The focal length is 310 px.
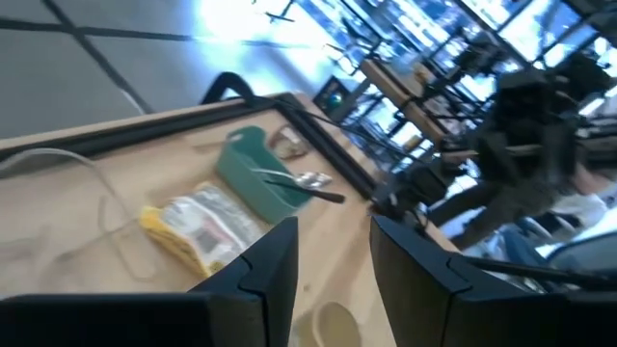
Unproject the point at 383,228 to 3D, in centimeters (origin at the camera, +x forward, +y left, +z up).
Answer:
(9.4, -2.2, -1.6)

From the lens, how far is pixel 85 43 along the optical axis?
5.709 ft

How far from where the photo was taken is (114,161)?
1.241 ft

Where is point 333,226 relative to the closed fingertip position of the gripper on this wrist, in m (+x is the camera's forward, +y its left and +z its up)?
(0.459, -0.031, -0.073)

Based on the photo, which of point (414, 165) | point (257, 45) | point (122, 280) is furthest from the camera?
point (257, 45)

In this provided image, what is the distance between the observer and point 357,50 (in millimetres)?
4036

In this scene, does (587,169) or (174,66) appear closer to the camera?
(587,169)

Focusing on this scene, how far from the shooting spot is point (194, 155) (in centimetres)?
46.9

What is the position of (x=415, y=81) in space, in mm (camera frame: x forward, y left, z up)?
(2079, -698, 635)

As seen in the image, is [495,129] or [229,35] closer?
[495,129]

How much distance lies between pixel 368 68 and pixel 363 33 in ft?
8.03

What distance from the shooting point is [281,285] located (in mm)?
70

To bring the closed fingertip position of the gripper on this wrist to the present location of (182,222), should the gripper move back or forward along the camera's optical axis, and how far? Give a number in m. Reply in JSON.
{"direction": "forward", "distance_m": 0.228}

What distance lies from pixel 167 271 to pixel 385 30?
4.14m

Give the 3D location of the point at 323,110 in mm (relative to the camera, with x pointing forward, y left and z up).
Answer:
(2615, -108, 553)

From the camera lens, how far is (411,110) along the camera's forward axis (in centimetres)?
181.2

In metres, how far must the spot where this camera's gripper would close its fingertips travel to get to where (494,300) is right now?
0.07

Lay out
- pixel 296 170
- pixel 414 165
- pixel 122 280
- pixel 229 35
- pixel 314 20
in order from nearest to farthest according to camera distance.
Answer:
pixel 122 280 → pixel 296 170 → pixel 414 165 → pixel 229 35 → pixel 314 20

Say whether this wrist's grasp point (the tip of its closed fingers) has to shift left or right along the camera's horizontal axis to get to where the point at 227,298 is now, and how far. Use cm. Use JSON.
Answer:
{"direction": "left", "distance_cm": 2.0}

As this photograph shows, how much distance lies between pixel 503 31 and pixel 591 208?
2094 millimetres

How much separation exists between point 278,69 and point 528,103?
3.07 meters

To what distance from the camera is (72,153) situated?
1.122 ft

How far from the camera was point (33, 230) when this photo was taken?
0.28 metres

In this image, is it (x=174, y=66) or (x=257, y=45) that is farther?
(x=257, y=45)

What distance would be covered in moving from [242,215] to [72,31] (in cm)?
205.0

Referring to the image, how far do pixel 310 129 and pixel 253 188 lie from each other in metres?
0.34

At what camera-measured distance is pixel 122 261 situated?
31.2 cm
